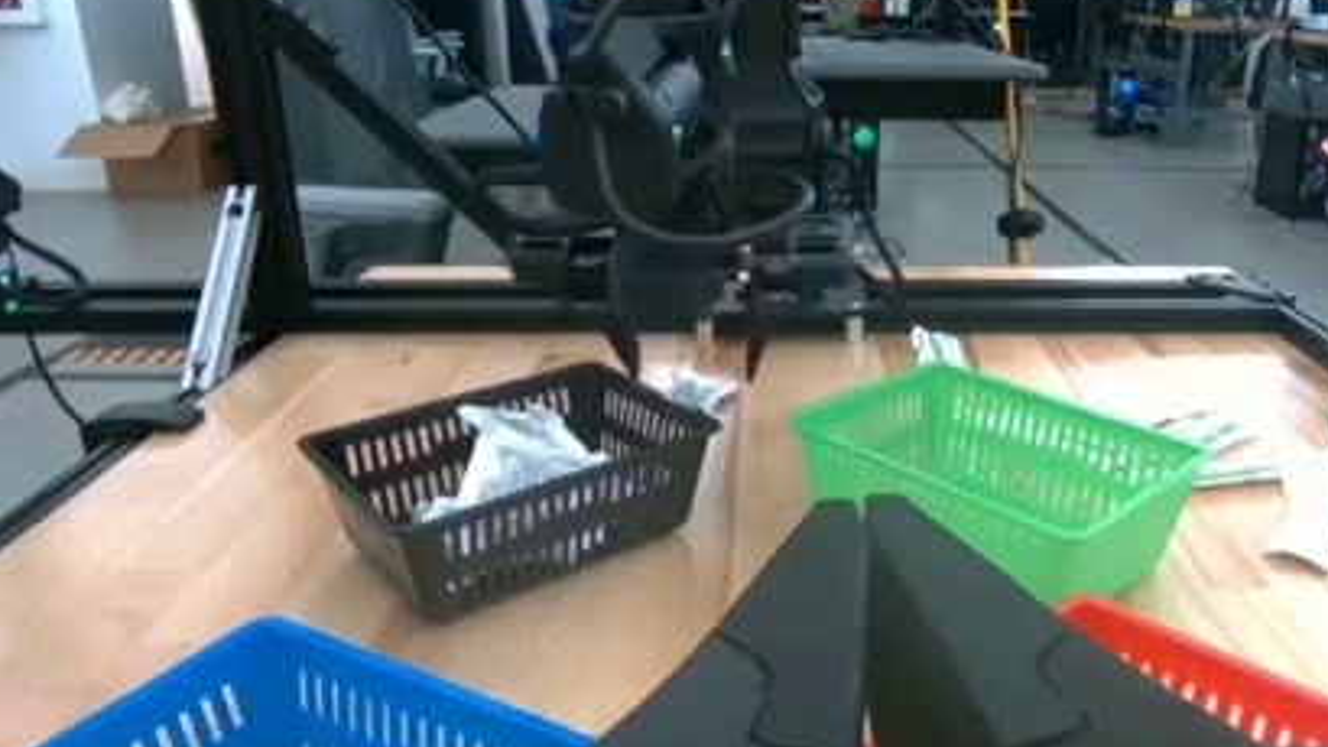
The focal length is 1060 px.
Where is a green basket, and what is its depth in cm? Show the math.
Location: (1047, 479)
Opposite edges: (794, 413), (1166, 537)
Apparent span = √((1166 − 794)² + (537 − 413)²) = 392 px
Actual span ≈ 17.0 cm
Distance = focal length × actual span ÷ apparent span = 1060 × 17.0 ÷ 392 = 46.0 cm
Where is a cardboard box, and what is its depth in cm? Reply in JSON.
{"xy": [160, 154], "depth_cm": 400.7}
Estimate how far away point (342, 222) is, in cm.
135.1
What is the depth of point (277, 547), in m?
0.486
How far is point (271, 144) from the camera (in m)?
0.744
